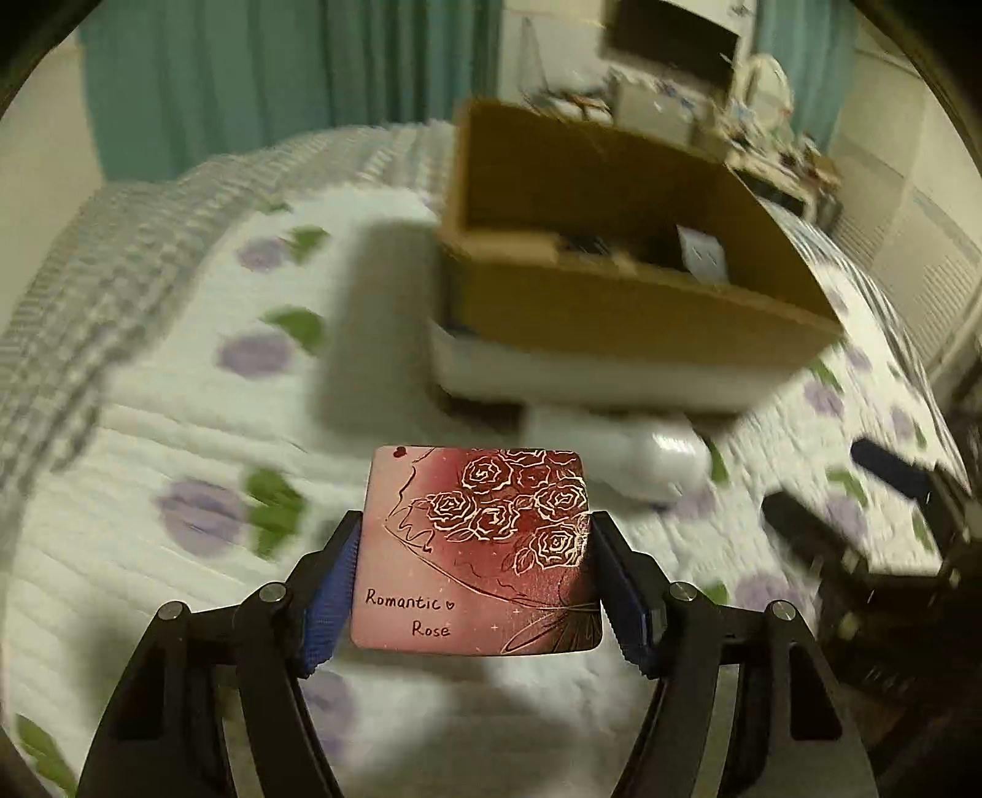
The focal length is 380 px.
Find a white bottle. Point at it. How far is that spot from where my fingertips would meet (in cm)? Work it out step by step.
Where the fingertips would meet: pixel (475, 518), depth ≈ 13.1 cm
White bottle: pixel (645, 458), depth ≈ 17.8 cm
Forward = object depth - fingertip depth = 17.8 - 13.1 = 4.7 cm
Right of the fingertips ≈ 8.6 cm
Down from the fingertips ≈ -1.5 cm
Distance = √(forward² + right² + down²) = √(4.7² + 8.6² + (-1.5)²) = 9.9 cm
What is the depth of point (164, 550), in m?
0.105
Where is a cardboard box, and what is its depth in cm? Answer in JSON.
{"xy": [533, 181], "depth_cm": 26.1}
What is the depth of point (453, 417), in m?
0.195
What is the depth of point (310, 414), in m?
0.174
